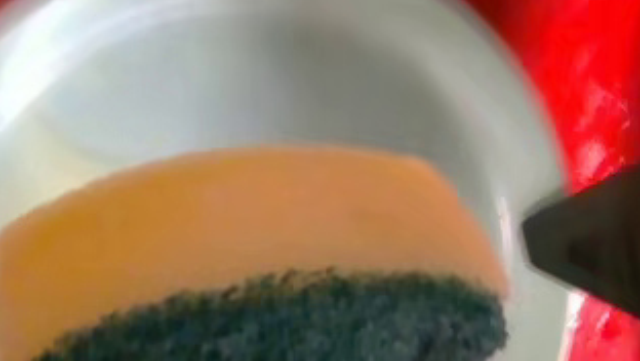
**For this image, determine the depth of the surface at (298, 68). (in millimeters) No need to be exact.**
175 mm.

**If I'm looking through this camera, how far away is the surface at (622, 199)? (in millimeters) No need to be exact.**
166 mm.

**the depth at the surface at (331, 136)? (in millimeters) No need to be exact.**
181 mm.

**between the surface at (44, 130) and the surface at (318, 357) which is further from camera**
The surface at (44, 130).

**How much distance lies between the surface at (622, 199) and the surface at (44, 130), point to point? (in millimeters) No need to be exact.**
137 mm.

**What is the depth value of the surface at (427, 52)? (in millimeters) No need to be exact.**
190 mm.

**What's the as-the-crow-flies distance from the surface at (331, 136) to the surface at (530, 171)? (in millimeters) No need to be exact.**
65 mm.

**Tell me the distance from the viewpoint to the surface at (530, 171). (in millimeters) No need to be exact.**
205 mm.

